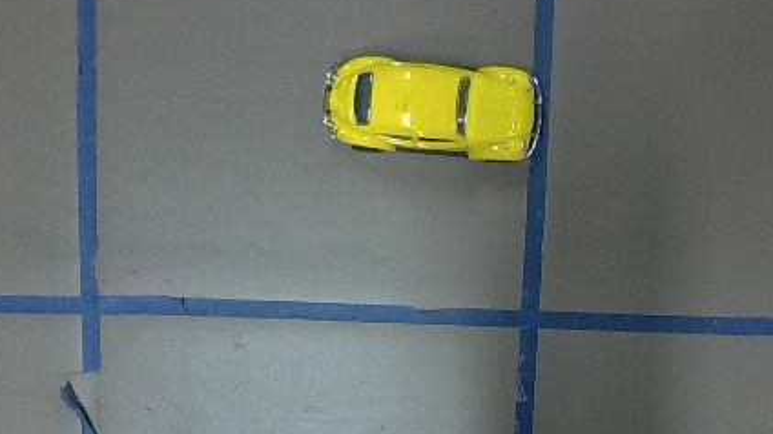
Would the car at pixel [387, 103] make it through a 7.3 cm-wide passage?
Yes.
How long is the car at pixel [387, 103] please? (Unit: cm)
11.0
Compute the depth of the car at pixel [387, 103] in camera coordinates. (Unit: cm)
41.8
